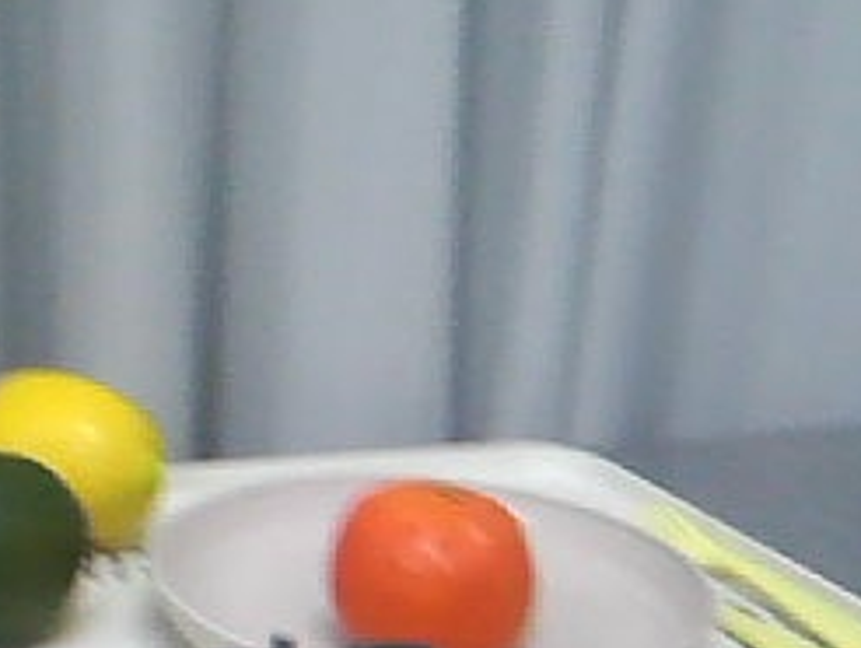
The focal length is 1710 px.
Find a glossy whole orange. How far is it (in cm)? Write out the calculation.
Pixel: (432, 558)
Opposite edges: (337, 539), (533, 602)
Size in the image = √((533 - 337)² + (602 - 539)²) = 206 px
Physical size ≈ 6.8 cm
Depth = focal length × physical size / size in the image = 1710 × 6.8 / 206 = 56.4 cm
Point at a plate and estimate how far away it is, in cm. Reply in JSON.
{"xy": [236, 551], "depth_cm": 68.7}
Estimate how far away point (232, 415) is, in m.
0.82
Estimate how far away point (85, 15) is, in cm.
71.7
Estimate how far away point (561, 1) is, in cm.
78.5
